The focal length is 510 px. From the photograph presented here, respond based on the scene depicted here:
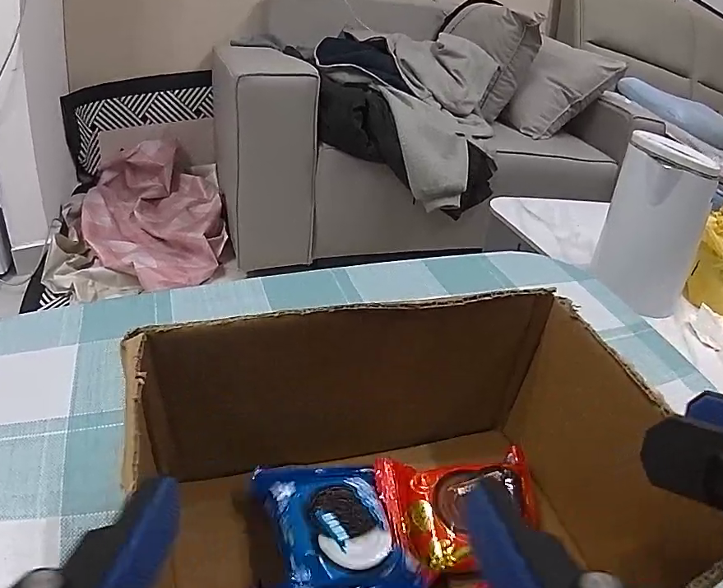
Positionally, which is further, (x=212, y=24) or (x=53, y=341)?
(x=212, y=24)

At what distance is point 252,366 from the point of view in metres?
0.267

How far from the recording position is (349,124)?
58.64 inches

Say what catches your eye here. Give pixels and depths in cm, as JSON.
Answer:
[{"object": "blue cookie packet", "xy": [336, 539], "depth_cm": 24.1}, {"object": "orange-red packet", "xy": [437, 506], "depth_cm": 27.0}, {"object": "cardboard box", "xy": [336, 359], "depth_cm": 28.1}]

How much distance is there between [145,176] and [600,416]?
7.105ft

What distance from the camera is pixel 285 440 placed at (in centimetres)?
30.5

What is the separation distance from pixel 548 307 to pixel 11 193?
5.914ft

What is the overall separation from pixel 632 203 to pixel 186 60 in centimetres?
191.5

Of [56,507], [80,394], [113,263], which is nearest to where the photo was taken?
[56,507]

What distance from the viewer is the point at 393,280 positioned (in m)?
0.583

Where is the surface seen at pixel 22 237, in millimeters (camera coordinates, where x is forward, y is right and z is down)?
(1551, -1229, -240)

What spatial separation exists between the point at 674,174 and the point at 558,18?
2198 mm

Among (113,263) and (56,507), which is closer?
(56,507)

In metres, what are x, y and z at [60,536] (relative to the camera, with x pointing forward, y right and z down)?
(0.264, -0.199, 0.157)

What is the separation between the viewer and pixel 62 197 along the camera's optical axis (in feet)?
5.932

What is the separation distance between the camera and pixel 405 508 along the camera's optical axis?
0.272 meters

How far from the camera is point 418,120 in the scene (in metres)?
1.512

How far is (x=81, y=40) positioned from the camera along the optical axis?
5.734 feet
